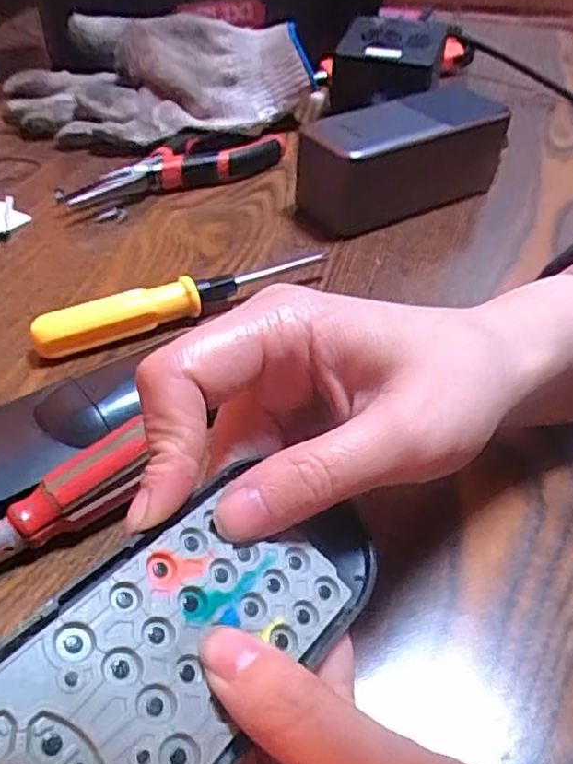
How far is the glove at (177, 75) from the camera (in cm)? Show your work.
Edge pixels: (3, 84), (314, 84)
Real span ~ 24.0 cm
Span in pixels = 314 - 3 = 311 px
Focal length ~ 650 px
Distance from the camera = focal length * real span / span in pixels = 650 * 24.0 / 311 = 50.2 cm
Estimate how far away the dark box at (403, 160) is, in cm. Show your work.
Edge pixels: (295, 187), (508, 128)
Real span ~ 14.0 cm
Span in pixels = sqrt((508 - 295)**2 + (187 - 128)**2) = 221 px
Distance from the camera = focal length * real span / span in pixels = 650 * 14.0 / 221 = 41.2 cm
